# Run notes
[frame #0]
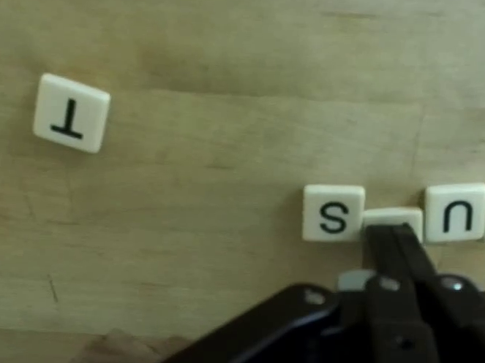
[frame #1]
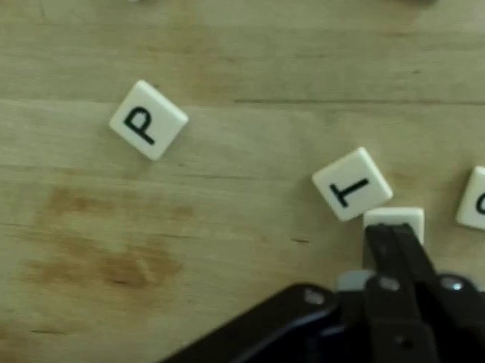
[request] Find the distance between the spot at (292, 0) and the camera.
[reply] 15.0 centimetres
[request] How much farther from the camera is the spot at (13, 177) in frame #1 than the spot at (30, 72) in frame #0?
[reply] 3.6 centimetres
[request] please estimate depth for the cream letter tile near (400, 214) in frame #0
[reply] 16.5 centimetres
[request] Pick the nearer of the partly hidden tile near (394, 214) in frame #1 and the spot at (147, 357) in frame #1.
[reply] The partly hidden tile near (394, 214) in frame #1
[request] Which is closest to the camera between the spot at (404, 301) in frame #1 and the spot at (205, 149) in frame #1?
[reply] The spot at (404, 301) in frame #1
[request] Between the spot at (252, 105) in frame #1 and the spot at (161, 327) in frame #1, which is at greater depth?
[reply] The spot at (161, 327) in frame #1
